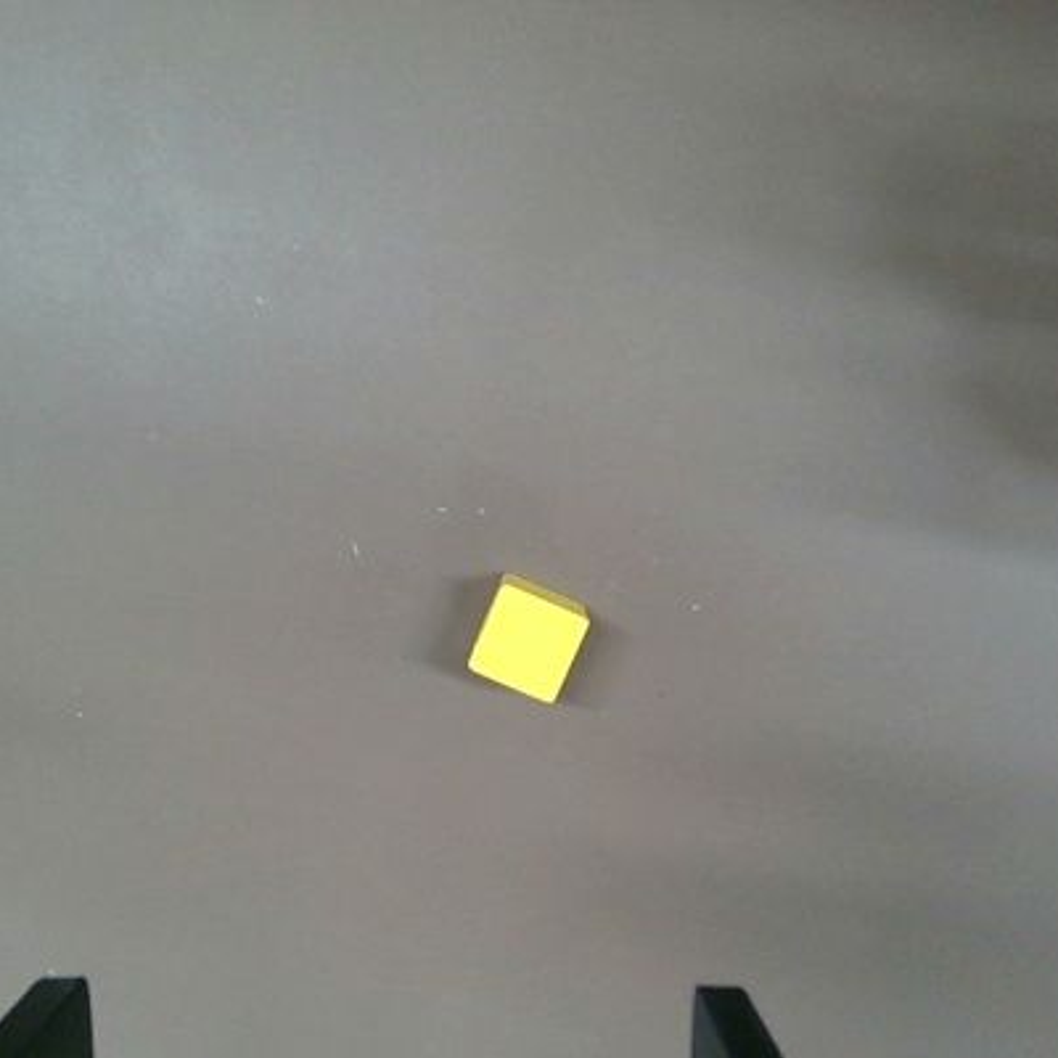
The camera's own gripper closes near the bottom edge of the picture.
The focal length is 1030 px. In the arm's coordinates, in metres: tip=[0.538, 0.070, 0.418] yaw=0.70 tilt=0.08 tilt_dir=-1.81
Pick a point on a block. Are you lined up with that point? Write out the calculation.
Block: pixel (525, 641)
Going straight down, the gripper lands at: (490, 630)
Error right in the picture ≈ 0.018 m
Error up in the picture ≈ -0.006 m
Picture right, in the arm's axes = (cos(yaw), sin(yaw)) = (cos(0.70), sin(0.70)) = (0.765, 0.644)
Picture up, in the arm's axes = (-sin(yaw), cos(yaw)) = (-0.644, 0.765)
Move = error right · picture right + error up · picture up = 0.018 · (0.765, 0.644) + (-0.006) · (-0.644, 0.765) = (0.018, 0.007) m
New position = tip + move = (0.538, 0.070) + (0.018, 0.007) = (0.556, 0.077) m
Length of the move = √(0.018² + 0.007²) = 0.019 m
Lined up (within 0.02 m)? 0.019 < 0.02, so yes
